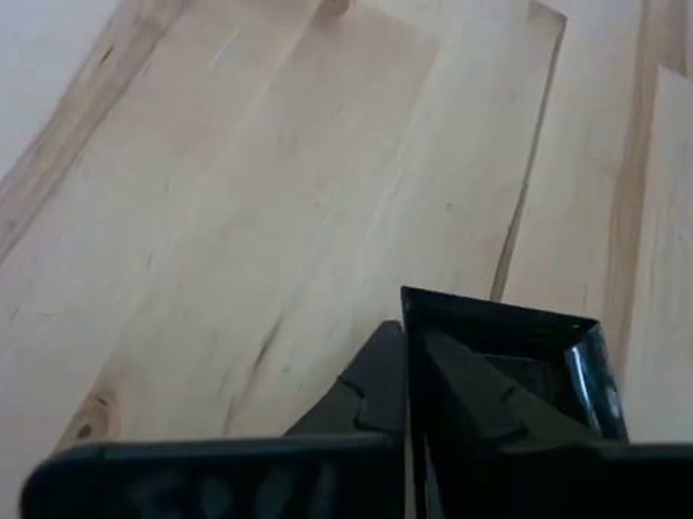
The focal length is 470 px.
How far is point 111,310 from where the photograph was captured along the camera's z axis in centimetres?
11.3

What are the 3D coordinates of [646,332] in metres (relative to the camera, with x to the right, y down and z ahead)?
(0.094, 0.023, 0.140)

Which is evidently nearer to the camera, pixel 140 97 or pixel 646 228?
pixel 140 97

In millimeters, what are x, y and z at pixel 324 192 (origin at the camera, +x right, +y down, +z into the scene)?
(-6, -19, 135)

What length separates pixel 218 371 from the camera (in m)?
0.113

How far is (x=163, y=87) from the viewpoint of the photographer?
13.6 cm

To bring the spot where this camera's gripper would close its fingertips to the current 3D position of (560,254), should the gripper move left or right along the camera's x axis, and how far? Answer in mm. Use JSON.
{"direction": "right", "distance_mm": 51}

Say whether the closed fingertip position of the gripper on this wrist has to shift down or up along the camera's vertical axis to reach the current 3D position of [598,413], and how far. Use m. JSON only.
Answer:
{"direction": "down", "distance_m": 0.020}

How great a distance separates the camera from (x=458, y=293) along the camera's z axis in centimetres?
13.2

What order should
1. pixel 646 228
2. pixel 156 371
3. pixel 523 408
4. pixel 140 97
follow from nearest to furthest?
pixel 523 408 → pixel 156 371 → pixel 140 97 → pixel 646 228

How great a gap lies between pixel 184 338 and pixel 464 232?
8.3 centimetres

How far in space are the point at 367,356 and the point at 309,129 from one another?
0.080 m

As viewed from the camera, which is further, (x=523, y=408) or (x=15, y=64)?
(x=15, y=64)

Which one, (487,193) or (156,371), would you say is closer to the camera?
(156,371)

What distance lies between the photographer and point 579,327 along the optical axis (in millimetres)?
122

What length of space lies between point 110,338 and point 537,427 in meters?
0.095

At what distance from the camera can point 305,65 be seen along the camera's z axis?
0.149 m

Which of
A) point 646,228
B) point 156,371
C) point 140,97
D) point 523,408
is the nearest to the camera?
point 523,408

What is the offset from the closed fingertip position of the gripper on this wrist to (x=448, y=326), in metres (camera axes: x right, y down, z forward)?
(0.009, -0.003, 0.010)

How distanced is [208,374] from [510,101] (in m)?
0.133

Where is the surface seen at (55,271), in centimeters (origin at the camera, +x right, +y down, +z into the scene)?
(-6.8, 0.3, 11.4)

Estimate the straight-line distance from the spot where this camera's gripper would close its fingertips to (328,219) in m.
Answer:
0.045

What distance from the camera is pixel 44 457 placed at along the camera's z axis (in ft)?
0.329

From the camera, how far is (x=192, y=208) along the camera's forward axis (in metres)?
0.126

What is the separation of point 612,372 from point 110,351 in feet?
0.417

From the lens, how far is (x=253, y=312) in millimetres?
119

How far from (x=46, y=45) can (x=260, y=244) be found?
8.2 cm
